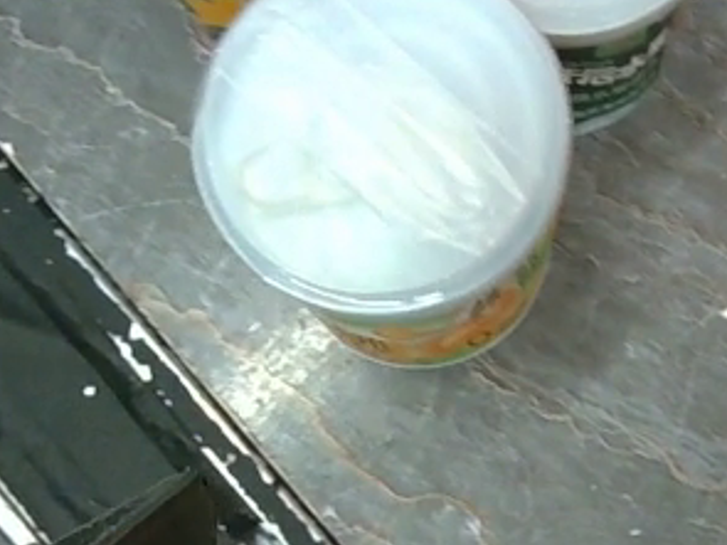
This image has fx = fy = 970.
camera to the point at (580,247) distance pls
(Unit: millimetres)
270 mm
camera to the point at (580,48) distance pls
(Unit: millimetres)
222 mm
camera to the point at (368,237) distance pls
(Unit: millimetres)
187 mm
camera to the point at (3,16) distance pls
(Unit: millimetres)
313 mm
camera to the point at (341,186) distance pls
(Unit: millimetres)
189 mm
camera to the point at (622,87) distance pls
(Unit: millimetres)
248 mm
